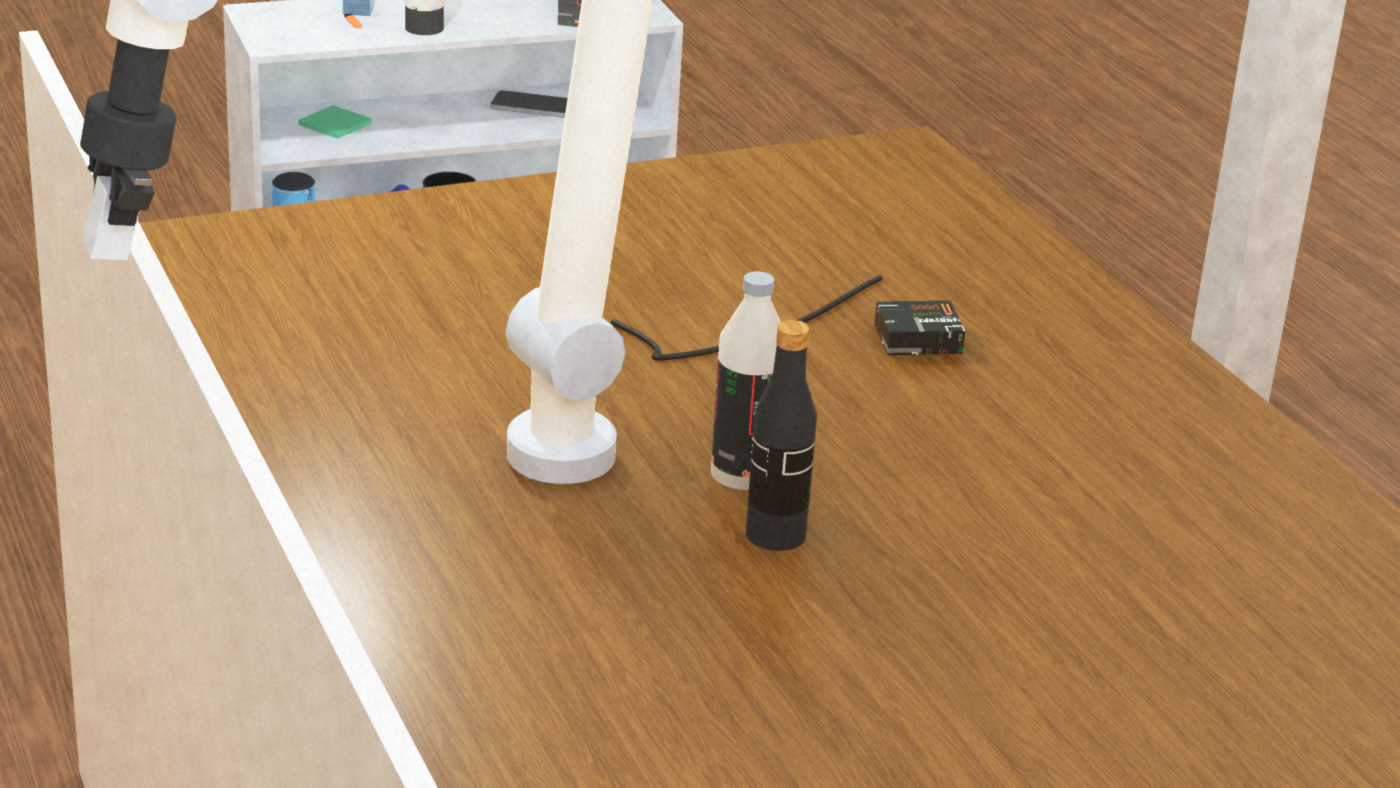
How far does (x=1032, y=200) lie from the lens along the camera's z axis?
16.883 ft

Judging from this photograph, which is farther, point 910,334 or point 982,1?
point 982,1

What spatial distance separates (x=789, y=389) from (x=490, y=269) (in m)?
0.678

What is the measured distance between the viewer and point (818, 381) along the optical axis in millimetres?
2728

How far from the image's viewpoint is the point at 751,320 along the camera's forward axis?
2442 millimetres

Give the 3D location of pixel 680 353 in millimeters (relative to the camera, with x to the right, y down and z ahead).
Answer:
(-22, -45, 2753)

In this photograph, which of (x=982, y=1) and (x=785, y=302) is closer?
(x=785, y=302)

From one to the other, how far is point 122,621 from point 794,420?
0.871 metres

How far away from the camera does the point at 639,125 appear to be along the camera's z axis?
3.999 metres

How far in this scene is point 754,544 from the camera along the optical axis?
243.0cm

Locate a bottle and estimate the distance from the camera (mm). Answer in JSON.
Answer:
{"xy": [743, 379], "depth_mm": 2458}

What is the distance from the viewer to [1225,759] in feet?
7.115

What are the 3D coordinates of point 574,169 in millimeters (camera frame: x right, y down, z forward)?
(-120, -215, 2378)

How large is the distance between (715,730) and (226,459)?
482mm

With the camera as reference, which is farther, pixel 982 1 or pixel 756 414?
pixel 982 1

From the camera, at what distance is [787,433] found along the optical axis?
235.8 centimetres

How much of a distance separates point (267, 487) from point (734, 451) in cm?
63.1

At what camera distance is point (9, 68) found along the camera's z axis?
5.453 meters
